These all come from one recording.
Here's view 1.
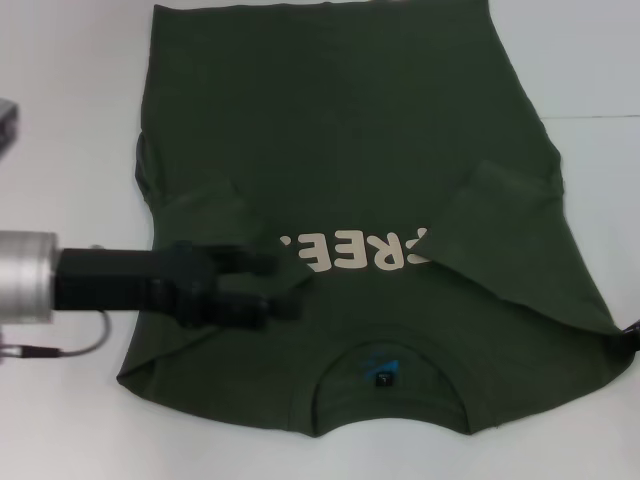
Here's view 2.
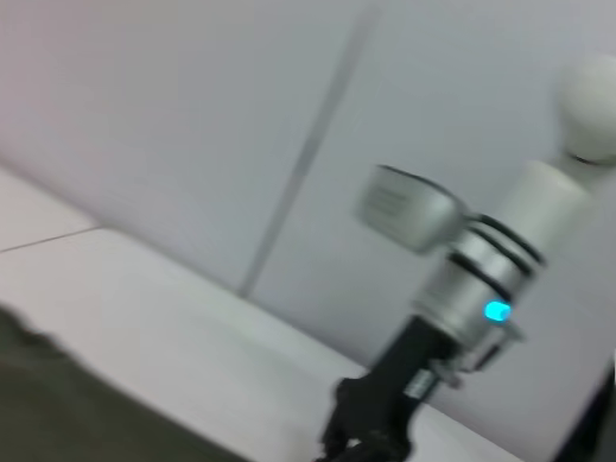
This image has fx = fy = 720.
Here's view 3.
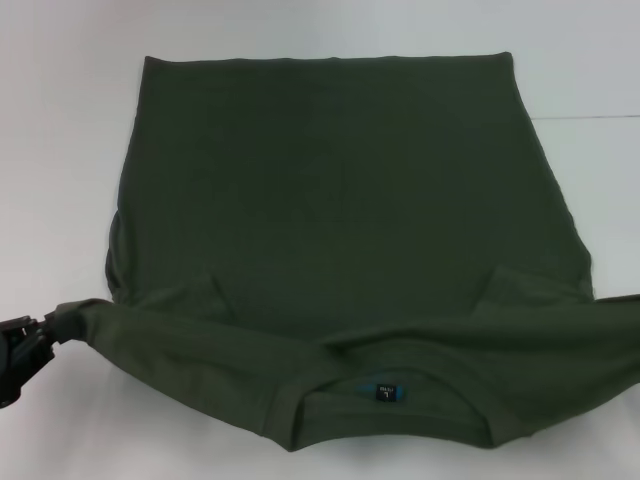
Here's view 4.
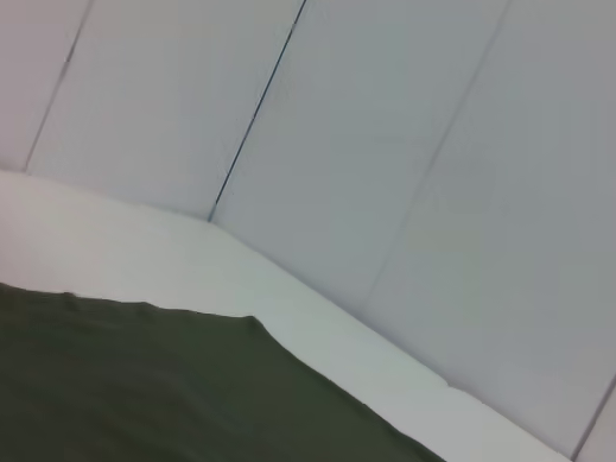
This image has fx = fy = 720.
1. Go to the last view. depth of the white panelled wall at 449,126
approx. 1099 mm
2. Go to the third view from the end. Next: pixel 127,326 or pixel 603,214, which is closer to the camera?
pixel 127,326
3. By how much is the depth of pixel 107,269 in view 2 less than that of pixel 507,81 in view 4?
330 mm
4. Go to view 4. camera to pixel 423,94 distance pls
approx. 1136 mm
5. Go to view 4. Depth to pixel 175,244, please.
approx. 1079 mm
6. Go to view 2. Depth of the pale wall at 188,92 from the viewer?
approx. 821 mm
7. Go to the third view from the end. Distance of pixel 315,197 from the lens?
approx. 810 mm
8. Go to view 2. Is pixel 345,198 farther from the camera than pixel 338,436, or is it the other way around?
pixel 345,198
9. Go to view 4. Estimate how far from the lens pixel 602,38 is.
approx. 979 mm
